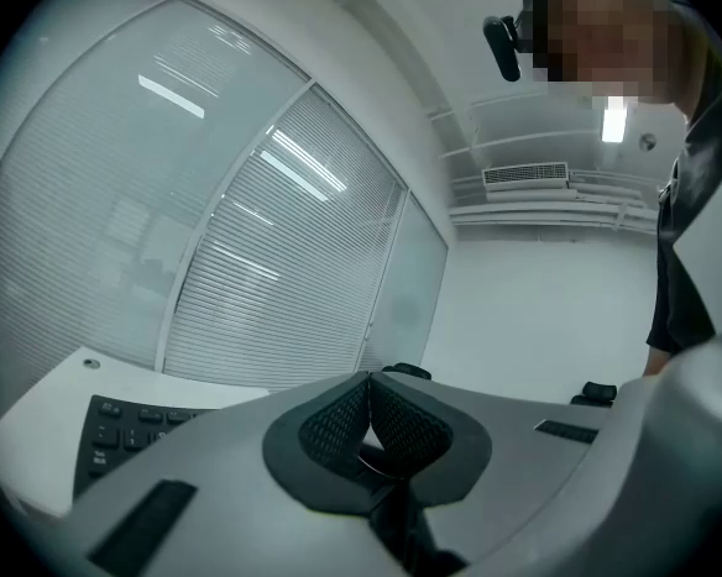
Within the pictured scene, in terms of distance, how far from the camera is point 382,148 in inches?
42.61

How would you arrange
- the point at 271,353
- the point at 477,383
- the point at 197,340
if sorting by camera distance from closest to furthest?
the point at 197,340 < the point at 271,353 < the point at 477,383

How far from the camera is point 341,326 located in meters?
1.07

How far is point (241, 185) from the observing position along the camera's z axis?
0.62 metres

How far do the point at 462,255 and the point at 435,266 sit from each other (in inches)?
19.07

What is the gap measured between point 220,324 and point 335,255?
2.072 feet

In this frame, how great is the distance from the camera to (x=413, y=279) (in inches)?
60.60

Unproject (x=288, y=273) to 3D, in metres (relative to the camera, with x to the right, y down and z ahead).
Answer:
(-0.328, -0.067, 0.815)

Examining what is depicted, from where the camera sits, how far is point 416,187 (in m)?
1.40

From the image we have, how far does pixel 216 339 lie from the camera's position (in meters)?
0.62

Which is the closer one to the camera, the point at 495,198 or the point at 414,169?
the point at 414,169

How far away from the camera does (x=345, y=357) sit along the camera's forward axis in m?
1.11

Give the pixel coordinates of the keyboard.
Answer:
(123, 433)

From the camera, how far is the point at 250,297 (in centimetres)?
70.7

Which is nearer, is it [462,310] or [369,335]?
[369,335]

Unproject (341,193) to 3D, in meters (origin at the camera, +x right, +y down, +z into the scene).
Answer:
(-0.107, -0.525, 0.957)

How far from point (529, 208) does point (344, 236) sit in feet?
6.11

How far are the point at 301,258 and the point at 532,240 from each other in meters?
2.35
